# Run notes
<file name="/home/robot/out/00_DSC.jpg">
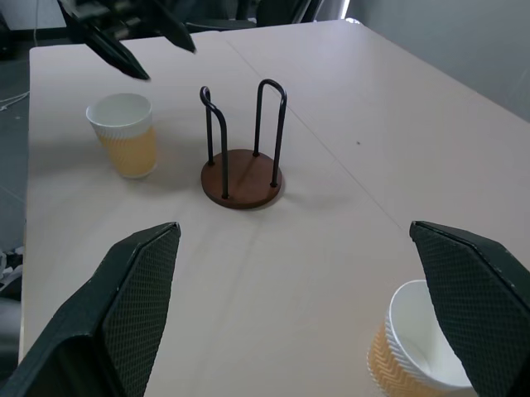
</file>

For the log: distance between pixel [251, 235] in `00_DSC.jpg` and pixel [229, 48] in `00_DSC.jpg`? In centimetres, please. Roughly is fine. Around 50 cm.
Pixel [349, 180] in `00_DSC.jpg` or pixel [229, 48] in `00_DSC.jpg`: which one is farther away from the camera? Pixel [229, 48] in `00_DSC.jpg`.
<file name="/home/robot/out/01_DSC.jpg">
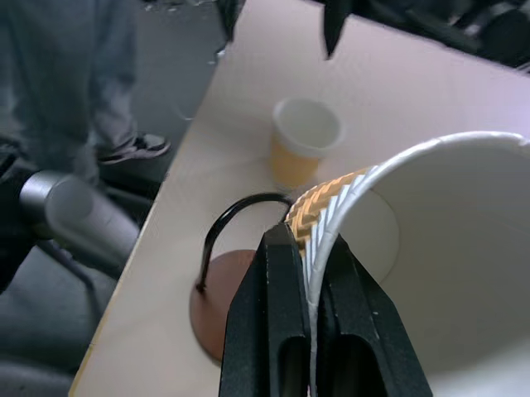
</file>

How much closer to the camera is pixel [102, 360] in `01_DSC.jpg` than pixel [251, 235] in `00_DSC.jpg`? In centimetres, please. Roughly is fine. 11 cm.
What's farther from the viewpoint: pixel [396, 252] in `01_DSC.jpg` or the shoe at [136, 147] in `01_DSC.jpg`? The shoe at [136, 147] in `01_DSC.jpg`.
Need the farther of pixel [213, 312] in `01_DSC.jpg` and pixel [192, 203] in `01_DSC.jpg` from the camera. Pixel [192, 203] in `01_DSC.jpg`.
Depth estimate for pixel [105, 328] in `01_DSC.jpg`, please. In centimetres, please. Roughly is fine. Around 27 cm.
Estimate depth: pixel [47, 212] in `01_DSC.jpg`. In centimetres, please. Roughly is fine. Around 39 cm.
